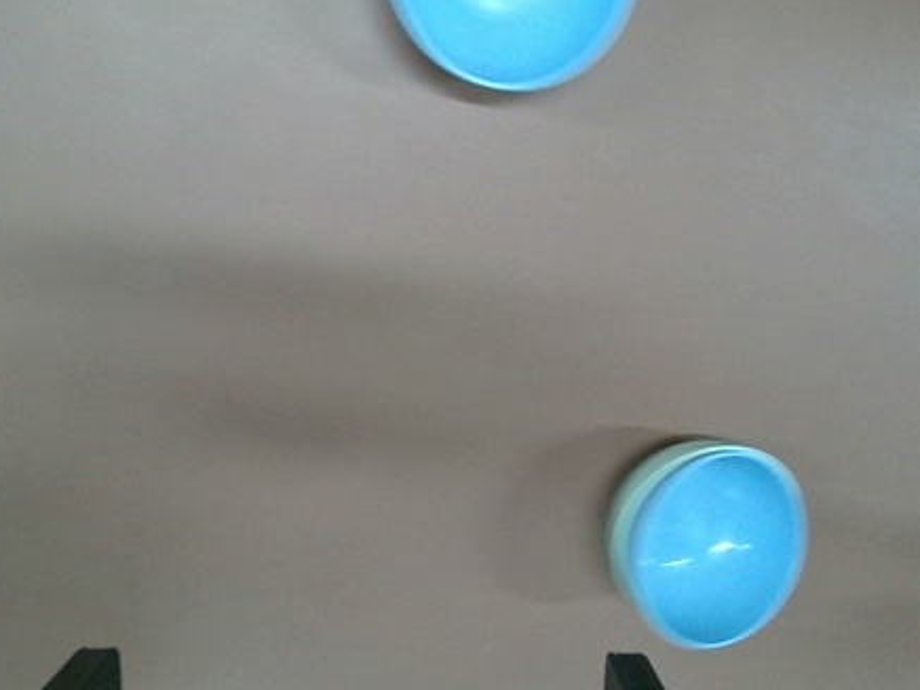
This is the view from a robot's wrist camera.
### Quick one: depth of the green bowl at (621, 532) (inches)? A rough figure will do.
22 inches

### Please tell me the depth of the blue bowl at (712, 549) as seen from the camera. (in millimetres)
596 millimetres

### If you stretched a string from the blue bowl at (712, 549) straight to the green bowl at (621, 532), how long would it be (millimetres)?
82 millimetres

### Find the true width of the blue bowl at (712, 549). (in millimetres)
146 millimetres

